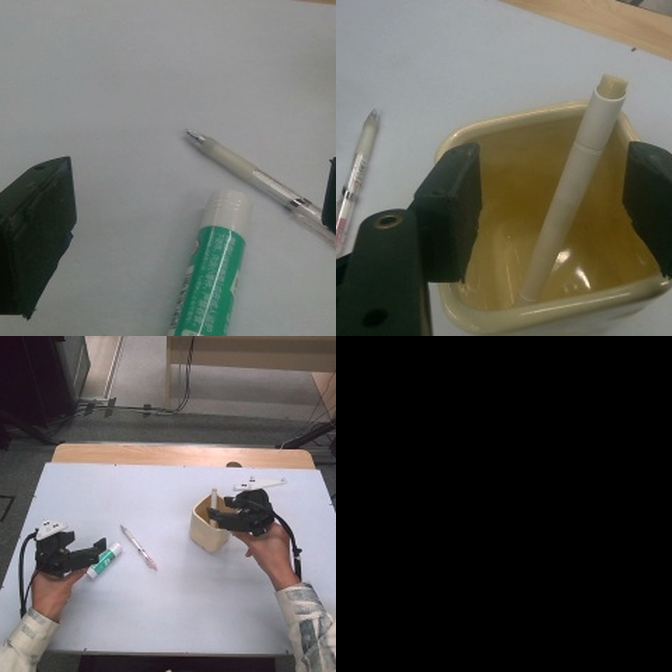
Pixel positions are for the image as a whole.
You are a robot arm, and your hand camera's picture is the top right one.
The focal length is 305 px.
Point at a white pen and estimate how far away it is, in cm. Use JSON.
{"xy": [573, 185], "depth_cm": 13.0}
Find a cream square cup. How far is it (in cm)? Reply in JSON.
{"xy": [554, 311], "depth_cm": 8.9}
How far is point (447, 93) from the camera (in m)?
0.296
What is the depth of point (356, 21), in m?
0.379
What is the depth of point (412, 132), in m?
0.272
